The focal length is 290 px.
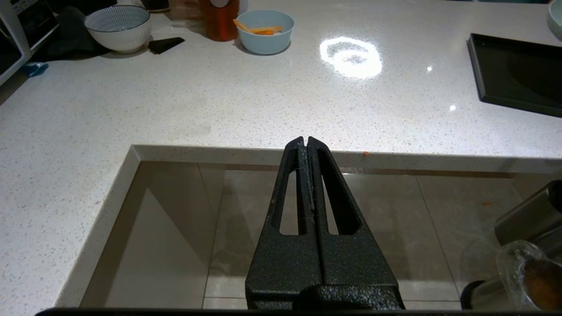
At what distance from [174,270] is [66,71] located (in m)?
0.474

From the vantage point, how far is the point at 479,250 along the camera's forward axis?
4.128 ft

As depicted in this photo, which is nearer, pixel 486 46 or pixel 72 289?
pixel 72 289

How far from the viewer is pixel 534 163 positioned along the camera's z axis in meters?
0.433

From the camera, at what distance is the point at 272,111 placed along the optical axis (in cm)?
46.4

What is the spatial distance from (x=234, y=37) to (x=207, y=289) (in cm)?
94.4

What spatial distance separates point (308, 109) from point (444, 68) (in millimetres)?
320

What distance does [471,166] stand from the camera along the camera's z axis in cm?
43.5

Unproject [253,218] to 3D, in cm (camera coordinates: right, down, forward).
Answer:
(-12.8, 25.9, 133.0)

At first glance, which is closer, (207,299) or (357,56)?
(357,56)

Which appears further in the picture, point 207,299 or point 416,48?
point 207,299

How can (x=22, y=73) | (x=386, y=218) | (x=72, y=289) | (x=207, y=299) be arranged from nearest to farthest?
1. (x=72, y=289)
2. (x=22, y=73)
3. (x=207, y=299)
4. (x=386, y=218)

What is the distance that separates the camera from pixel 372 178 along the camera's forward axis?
149.3cm

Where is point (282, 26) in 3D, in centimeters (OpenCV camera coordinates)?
(0.2, -29.3, 61.2)

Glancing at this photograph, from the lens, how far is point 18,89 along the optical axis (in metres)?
0.478

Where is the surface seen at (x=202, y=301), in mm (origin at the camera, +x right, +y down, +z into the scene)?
(-289, 507, 1044)

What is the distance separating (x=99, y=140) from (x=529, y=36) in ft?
3.133

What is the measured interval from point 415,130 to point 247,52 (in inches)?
14.07

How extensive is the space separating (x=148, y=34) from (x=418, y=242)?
1.287m

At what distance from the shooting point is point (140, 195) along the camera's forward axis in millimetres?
471

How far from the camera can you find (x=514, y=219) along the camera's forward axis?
4.005ft

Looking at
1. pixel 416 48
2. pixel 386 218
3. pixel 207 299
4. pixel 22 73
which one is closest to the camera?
pixel 22 73

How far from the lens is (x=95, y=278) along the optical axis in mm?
364
